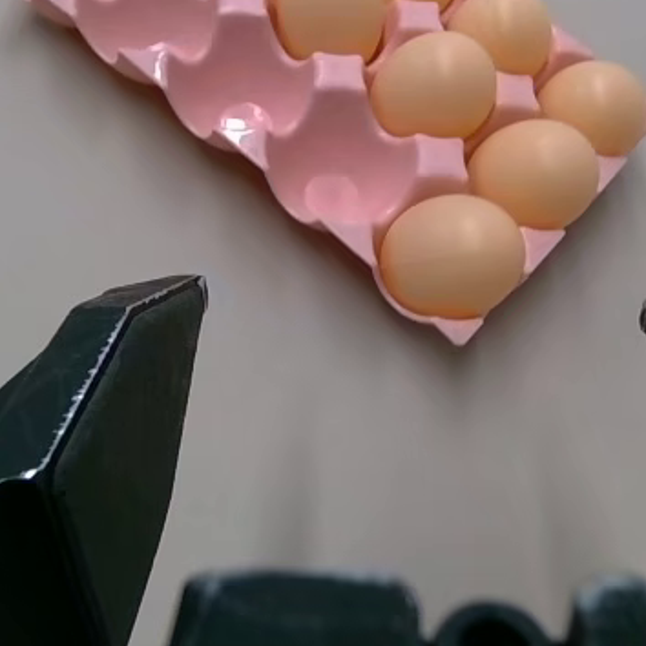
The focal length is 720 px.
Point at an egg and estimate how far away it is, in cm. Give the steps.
Position in the image: (612, 128)
Edge pixels: (561, 73), (643, 134)
Apparent size = √((643 - 561)² + (134 - 73)²) = 102 px
True size ≈ 3.8 cm
Distance from the camera = focal length · true size / apparent size = 720 · 3.8 / 102 = 26.8 cm
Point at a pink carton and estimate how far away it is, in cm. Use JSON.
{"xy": [300, 117], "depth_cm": 23.6}
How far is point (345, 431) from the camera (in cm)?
20.6
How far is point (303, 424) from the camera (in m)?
0.205
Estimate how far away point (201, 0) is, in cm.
25.6
